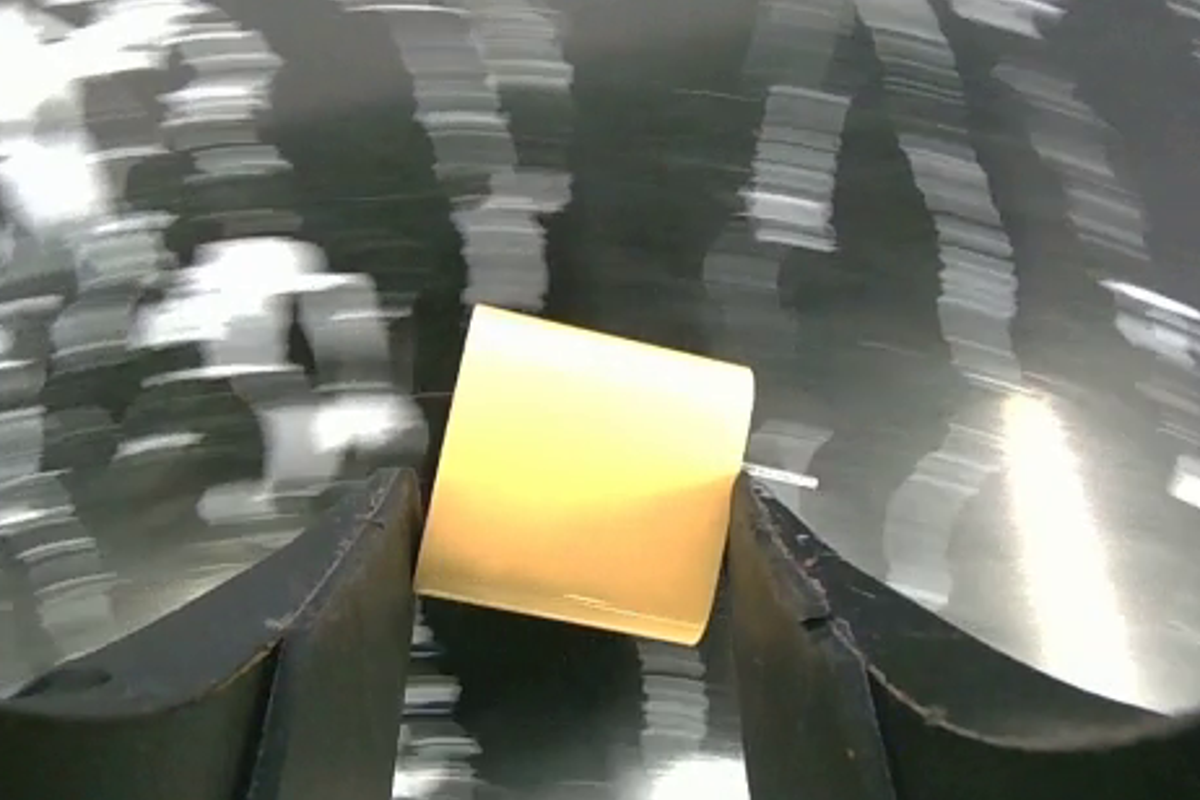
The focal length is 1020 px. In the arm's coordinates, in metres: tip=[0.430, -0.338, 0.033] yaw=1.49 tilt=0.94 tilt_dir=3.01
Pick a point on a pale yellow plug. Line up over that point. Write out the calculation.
Pale yellow plug: at (585, 466)
Where the gripper would land: (575, 512)
Offset right in the picture ~ 0.000 m
Offset up in the picture ~ 0.007 m
Picture right, in the arm's axes = (cos(yaw), sin(yaw)) = (cos(1.49), sin(1.49)) = (0.081, 0.997)
Picture up, in the arm's axes = (-sin(yaw), cos(yaw)) = (-0.997, 0.081)
Move = offset right * picture right + offset up * picture up = 0.000 * (0.081, 0.997) + 0.007 * (-0.997, 0.081) = (-0.007, 0.001) m
Target = tip + move = (0.430, -0.338) + (-0.007, 0.001) = (0.423, -0.337) m
Length of the move = sqrt((-0.007)**2 + 0.001**2) = 0.007 m
Lined up already (within 0.02 m)? 0.007 < 0.02, so yes
